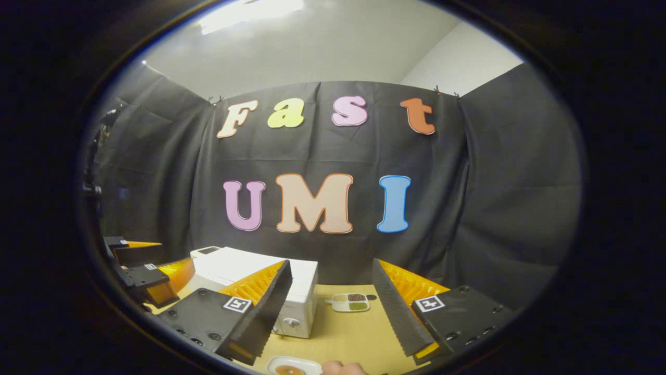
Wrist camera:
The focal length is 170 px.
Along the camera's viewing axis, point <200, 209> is 80.6 centimeters out.
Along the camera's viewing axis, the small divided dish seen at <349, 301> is 57.7 centimeters out.
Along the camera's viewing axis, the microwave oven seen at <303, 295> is 33.2 centimeters out.
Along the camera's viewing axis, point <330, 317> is 47.1 centimeters out.
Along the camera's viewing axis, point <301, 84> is 82.3 centimeters out.
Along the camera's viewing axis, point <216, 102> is 89.6 centimeters out.
